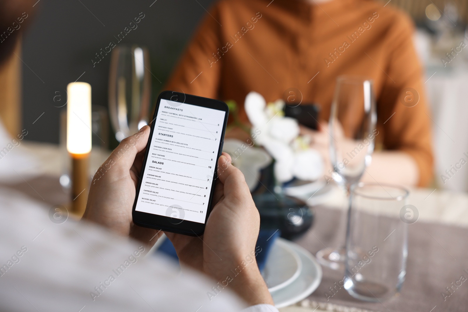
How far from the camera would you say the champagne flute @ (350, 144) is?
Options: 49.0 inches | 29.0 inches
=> 29.0 inches
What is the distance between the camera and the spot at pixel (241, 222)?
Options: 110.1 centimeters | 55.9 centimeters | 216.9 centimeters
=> 55.9 centimeters
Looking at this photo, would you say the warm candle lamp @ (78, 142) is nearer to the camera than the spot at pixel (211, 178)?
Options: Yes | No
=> No
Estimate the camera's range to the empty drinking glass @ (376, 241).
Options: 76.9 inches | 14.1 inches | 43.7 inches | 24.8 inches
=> 24.8 inches
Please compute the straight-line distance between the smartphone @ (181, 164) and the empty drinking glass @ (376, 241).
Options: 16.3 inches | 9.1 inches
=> 9.1 inches
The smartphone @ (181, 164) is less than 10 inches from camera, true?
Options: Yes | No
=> No
